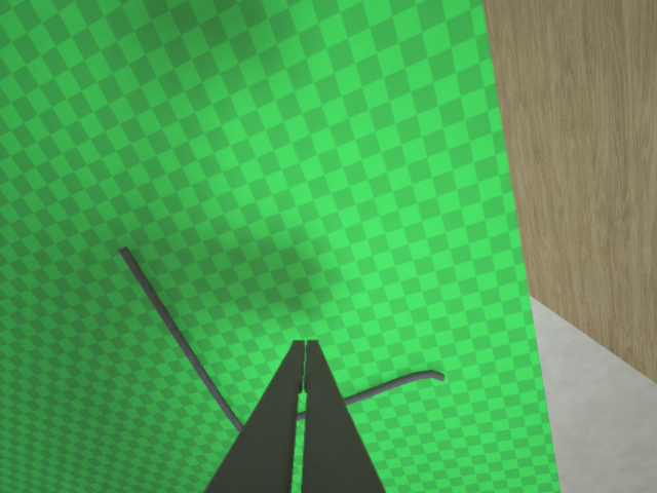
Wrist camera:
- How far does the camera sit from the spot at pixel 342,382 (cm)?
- About 21.8 cm.
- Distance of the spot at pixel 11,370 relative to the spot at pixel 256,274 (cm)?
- roughly 28.7 cm
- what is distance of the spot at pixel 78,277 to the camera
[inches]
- Estimated at 8.1 in.
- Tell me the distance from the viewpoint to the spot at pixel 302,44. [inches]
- Around 5.7 in.
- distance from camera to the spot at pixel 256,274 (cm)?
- It's roughly 19.2 cm from the lens.
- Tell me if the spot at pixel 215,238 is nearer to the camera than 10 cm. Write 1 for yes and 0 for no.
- 0
